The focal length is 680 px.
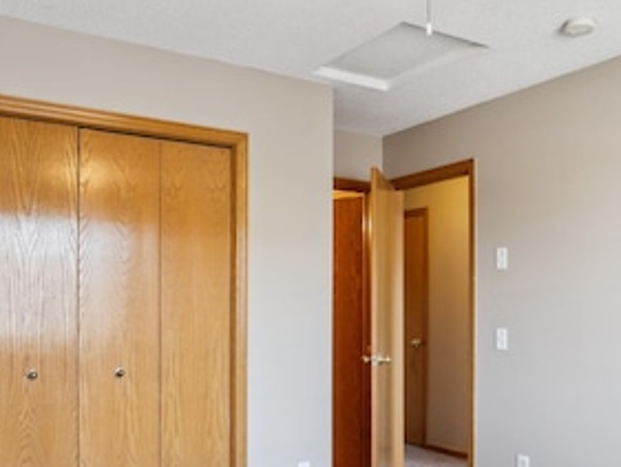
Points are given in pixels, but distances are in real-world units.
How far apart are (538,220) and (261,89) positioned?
162cm

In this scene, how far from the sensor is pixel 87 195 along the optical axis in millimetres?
3152

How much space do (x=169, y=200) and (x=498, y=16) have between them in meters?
1.68

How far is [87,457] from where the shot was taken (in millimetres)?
3020

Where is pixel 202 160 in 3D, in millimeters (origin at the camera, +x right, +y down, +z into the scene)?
(-527, -343, 3480)

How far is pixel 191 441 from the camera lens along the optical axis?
3.28 metres

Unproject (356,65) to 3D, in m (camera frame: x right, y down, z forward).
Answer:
(0.25, -0.86, 3.75)

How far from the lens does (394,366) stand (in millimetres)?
4579

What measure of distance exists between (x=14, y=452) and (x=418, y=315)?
13.0 feet

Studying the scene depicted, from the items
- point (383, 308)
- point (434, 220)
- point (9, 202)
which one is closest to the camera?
point (9, 202)

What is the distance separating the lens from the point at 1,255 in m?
2.93

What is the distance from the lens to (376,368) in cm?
400

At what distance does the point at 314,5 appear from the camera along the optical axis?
2.91 meters

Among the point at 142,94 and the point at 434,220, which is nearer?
the point at 142,94

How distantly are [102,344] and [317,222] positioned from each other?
129cm

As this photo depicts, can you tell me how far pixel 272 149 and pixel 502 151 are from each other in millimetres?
1325

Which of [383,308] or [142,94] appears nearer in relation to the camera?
[142,94]

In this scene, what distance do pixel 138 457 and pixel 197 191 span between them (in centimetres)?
131

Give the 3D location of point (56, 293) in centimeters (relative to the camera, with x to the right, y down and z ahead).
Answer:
(-110, 27, 303)

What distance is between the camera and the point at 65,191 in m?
3.10

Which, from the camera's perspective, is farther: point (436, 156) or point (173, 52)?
point (436, 156)

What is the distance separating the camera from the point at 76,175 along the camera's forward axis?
314 cm

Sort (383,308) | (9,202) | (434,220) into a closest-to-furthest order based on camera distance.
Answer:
(9,202) → (383,308) → (434,220)
